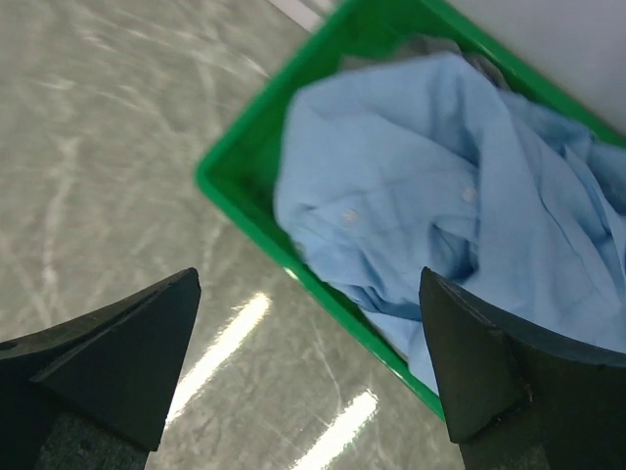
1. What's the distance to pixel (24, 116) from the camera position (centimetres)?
42.0 cm
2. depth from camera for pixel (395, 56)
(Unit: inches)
12.8 in
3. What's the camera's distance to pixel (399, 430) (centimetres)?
35.2 cm
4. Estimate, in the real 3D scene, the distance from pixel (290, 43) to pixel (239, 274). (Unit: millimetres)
237 mm
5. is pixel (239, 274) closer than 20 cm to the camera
no
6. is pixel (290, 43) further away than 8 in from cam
yes
